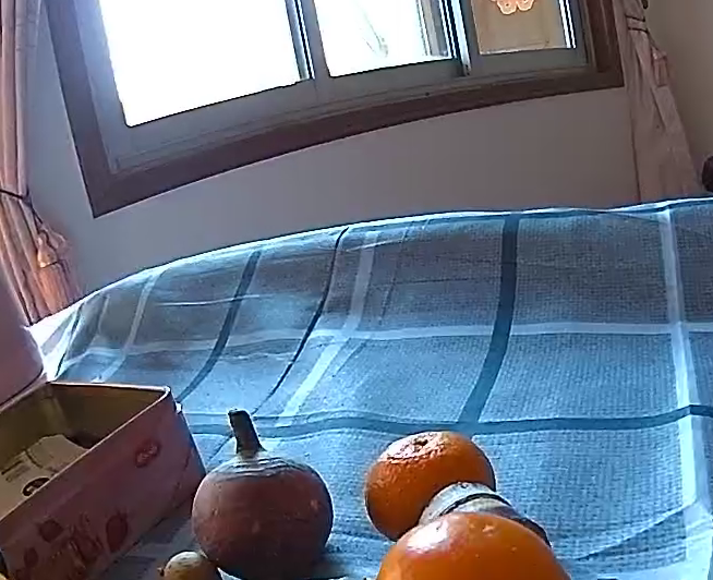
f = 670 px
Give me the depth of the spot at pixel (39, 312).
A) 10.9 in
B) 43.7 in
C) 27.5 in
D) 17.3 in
B
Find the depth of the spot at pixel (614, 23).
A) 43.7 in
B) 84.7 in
B
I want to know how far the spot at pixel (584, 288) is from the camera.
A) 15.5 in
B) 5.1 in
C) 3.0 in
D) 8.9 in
A
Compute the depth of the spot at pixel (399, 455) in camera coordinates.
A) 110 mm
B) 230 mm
B
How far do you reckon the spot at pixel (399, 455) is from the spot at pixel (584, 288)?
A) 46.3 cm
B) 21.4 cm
B
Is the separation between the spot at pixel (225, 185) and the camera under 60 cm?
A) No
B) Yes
A
